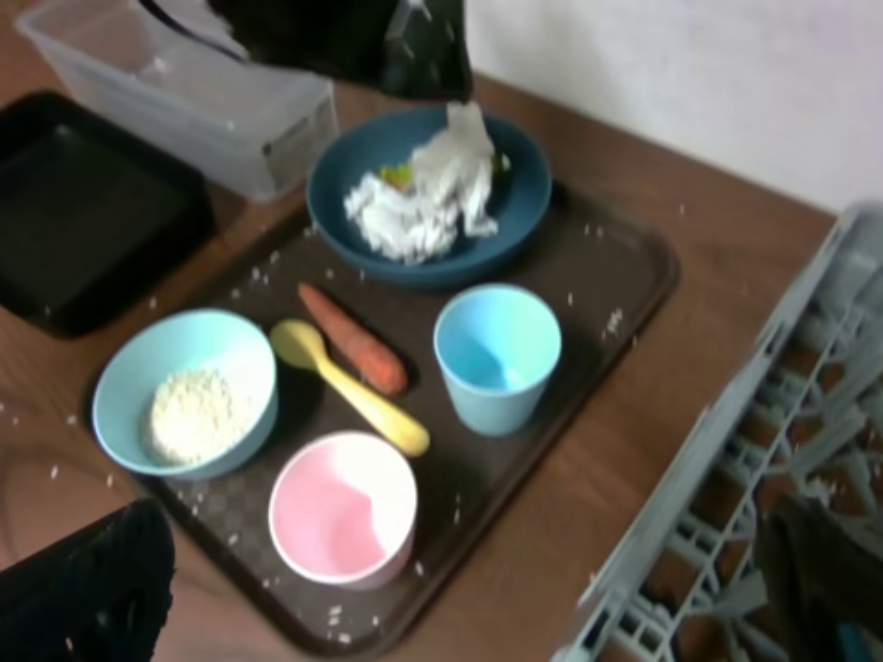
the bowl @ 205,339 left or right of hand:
left
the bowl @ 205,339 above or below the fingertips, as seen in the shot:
above
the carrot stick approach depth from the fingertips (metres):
0.30
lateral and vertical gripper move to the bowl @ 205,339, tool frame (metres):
left: 0.18 / down: 0.12
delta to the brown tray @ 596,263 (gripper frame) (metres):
right: 0.12 / down: 0.09 / forward: 0.40
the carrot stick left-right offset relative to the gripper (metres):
left: 0.06
